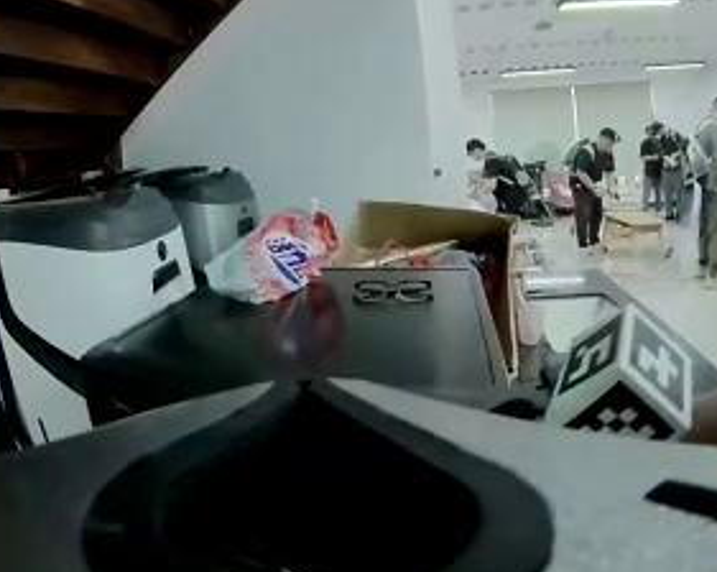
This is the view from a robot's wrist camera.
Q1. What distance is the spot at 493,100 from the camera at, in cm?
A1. 507.5

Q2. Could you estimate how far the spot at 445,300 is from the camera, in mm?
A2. 713

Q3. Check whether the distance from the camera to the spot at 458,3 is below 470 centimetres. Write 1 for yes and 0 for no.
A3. 1

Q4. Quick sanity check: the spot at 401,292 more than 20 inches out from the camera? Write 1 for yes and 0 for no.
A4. 1

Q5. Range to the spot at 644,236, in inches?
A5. 177.7

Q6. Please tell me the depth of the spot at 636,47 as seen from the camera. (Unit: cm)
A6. 411.4

